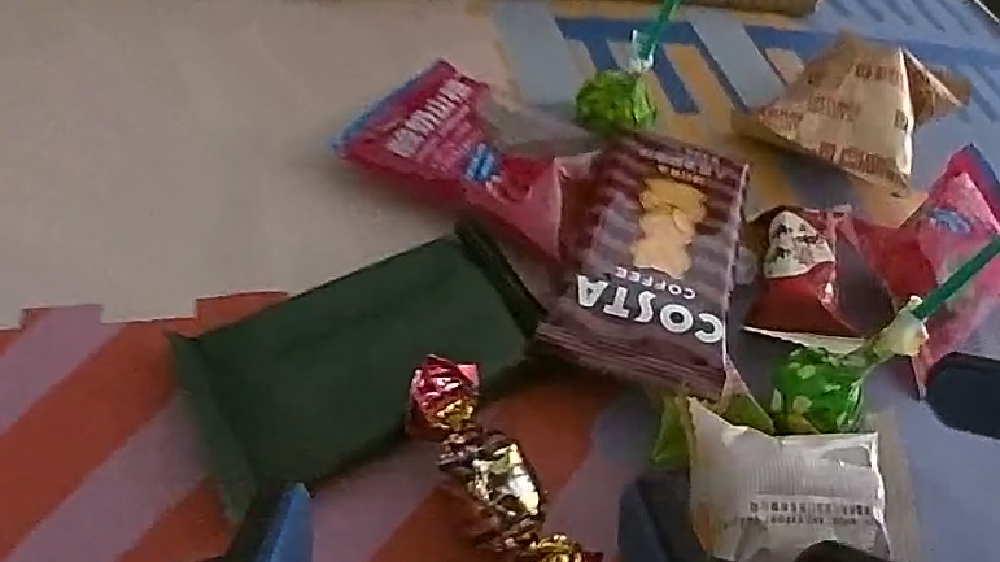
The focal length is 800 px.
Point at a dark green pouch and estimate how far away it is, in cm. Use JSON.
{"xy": [343, 369], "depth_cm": 18.4}
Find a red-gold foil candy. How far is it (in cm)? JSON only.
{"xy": [501, 486], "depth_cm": 15.8}
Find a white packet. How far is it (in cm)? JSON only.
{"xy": [793, 486], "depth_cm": 15.3}
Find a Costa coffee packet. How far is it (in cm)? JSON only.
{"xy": [649, 264], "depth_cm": 19.8}
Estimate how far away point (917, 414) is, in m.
0.199
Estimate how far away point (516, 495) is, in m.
0.158
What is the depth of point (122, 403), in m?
0.182
